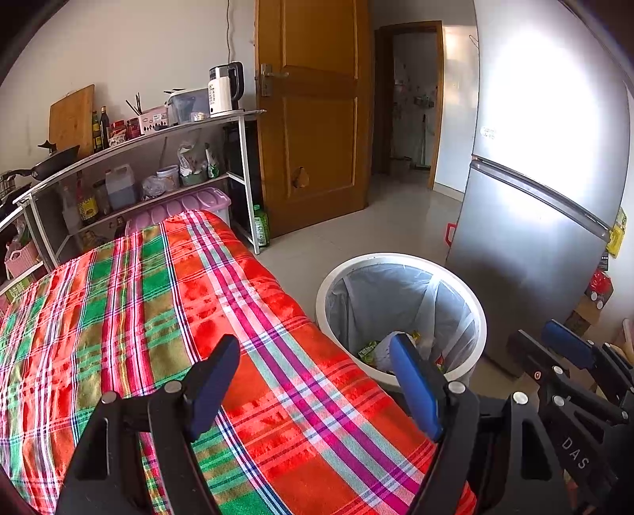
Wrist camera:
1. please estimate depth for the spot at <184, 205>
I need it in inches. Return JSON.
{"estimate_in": 41.0}
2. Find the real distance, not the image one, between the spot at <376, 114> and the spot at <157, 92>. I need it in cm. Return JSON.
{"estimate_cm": 235.6}
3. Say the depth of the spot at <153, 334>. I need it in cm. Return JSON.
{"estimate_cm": 21.1}
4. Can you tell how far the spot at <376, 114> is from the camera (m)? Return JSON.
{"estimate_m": 2.307}
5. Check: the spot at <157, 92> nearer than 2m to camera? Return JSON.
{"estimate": true}
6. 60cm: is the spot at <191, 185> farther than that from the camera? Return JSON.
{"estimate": true}
